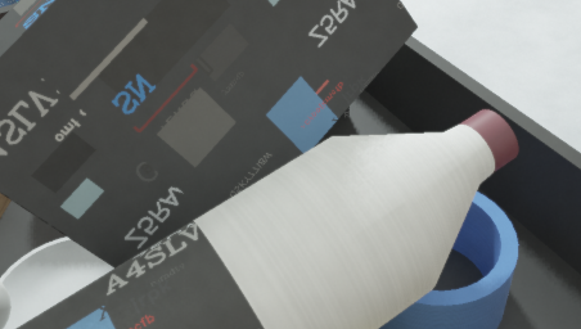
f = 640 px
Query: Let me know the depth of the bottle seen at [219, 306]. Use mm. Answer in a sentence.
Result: It's about 255 mm away.
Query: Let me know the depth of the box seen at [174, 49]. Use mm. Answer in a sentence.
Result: It's about 309 mm away.
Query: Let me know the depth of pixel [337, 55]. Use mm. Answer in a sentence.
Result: It's about 355 mm away.
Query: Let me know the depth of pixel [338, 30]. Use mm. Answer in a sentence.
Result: It's about 350 mm away.
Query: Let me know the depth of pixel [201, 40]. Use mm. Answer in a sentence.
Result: It's about 314 mm away.
